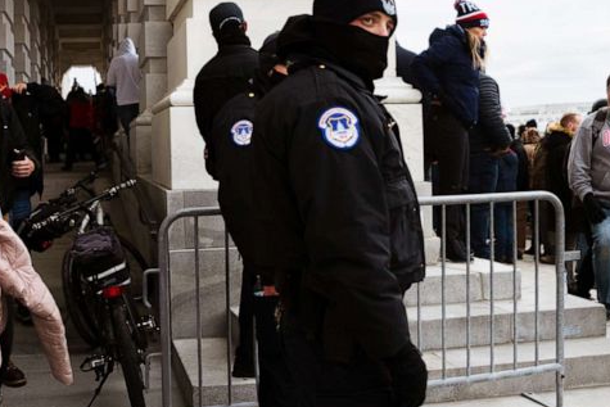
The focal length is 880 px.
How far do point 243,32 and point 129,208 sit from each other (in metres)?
5.45

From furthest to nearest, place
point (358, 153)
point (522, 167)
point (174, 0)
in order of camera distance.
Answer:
point (522, 167)
point (174, 0)
point (358, 153)

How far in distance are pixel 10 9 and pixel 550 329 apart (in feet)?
38.7

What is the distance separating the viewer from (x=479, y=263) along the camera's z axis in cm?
673

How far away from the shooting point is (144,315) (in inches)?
202

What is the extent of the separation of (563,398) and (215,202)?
8.30ft

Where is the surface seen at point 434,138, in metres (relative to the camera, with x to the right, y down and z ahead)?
(1.03, -0.53, 7.12)

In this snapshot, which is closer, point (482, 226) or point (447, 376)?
point (447, 376)

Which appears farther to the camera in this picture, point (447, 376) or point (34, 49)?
point (34, 49)

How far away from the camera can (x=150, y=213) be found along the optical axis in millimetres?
7595

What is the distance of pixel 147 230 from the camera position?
8.05m

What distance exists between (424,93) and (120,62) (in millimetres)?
6090

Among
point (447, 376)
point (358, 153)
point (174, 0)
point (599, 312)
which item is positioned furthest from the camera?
point (174, 0)

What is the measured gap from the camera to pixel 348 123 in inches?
94.5

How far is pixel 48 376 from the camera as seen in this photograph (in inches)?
232

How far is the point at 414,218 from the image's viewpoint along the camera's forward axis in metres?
2.62

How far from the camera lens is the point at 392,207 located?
8.27 ft

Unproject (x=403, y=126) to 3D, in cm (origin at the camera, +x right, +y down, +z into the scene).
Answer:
(75, -59, 676)

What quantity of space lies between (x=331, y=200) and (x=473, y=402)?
3254 mm

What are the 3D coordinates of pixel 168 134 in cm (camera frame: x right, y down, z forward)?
(-102, -52, 652)

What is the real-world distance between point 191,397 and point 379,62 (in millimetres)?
2905

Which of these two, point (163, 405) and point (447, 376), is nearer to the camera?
point (163, 405)

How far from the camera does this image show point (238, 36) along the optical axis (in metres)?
4.66
